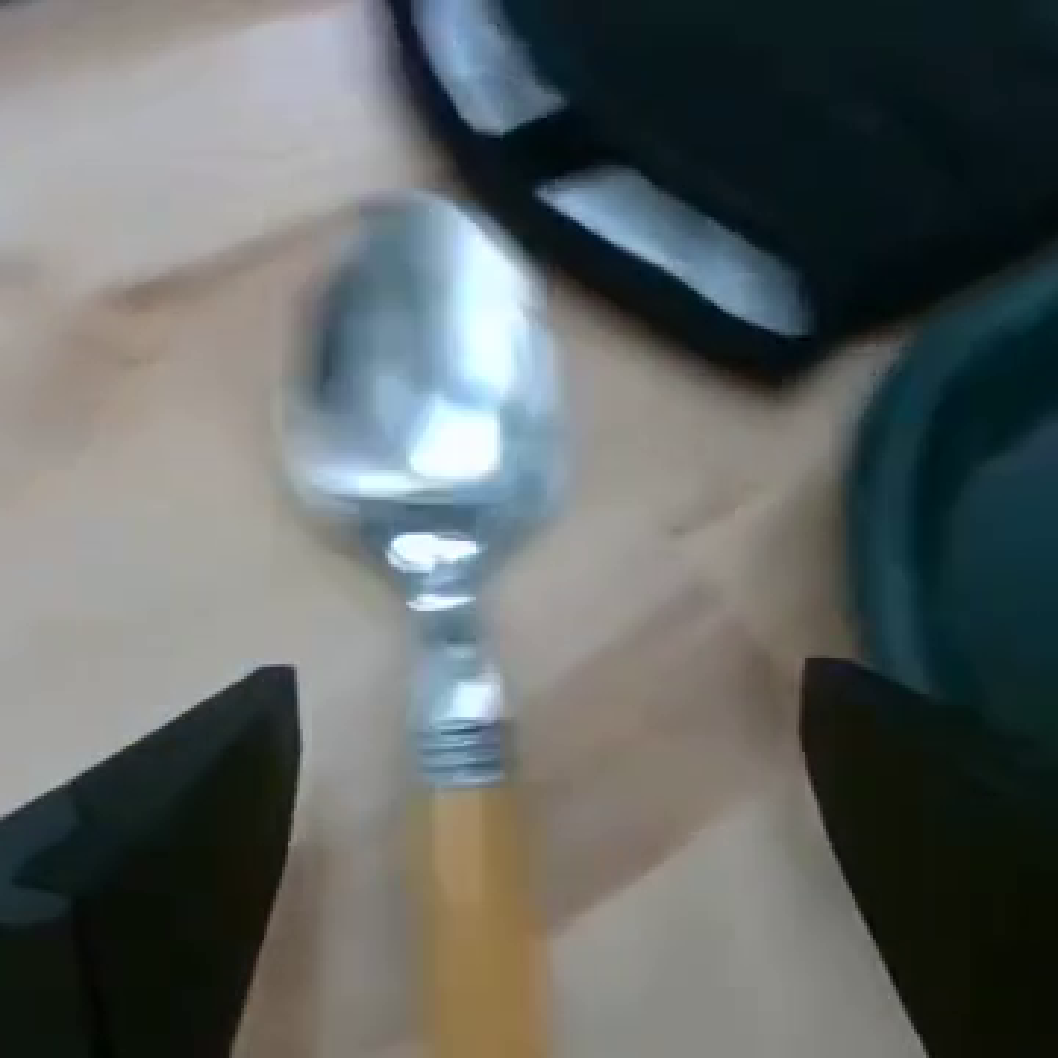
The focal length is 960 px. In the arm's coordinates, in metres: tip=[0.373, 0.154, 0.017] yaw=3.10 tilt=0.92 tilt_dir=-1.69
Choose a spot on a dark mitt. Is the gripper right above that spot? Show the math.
Dark mitt: pixel (839, 148)
Going straight down, the gripper lands at: (522, 765)
Gap right in the picture ≈ 0.058 m
Gap up in the picture ≈ 0.106 m
Picture right, in the arm's axes = (cos(yaw), sin(yaw)) = (cos(3.10), sin(3.10)) = (-0.999, 0.042)
Picture up, in the arm's axes = (-sin(yaw), cos(yaw)) = (-0.042, -0.999)
Move = gap right · picture right + gap up · picture up = 0.058 · (-0.999, 0.042) + 0.106 · (-0.042, -0.999) = (-0.062, -0.103) m
Target = tip + move = (0.373, 0.154) + (-0.062, -0.103) = (0.311, 0.051) m
Length of the move = √((-0.062)² + (-0.103)²) = 0.120 m
Lined up (within 0.02 m)? 0.120 ≥ 0.02, so no
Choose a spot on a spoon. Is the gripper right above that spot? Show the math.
Spoon: pixel (430, 559)
Going straight down, the gripper lands at: (522, 765)
Gap right in the picture ≈ -0.012 m
Gap up in the picture ≈ 0.030 m
Picture right, in the arm's axes = (cos(yaw), sin(yaw)) = (cos(3.10), sin(3.10)) = (-0.999, 0.042)
Picture up, in the arm's axes = (-sin(yaw), cos(yaw)) = (-0.042, -0.999)
Move = gap right · picture right + gap up · picture up = -0.012 · (-0.999, 0.042) + 0.030 · (-0.042, -0.999) = (0.011, -0.030) m
Target = tip + move = (0.373, 0.154) + (0.011, -0.030) = (0.384, 0.124) m
Length of the move = √(0.011² + (-0.030)²) = 0.032 m
Lined up (within 0.02 m)? 0.032 ≥ 0.02, so no
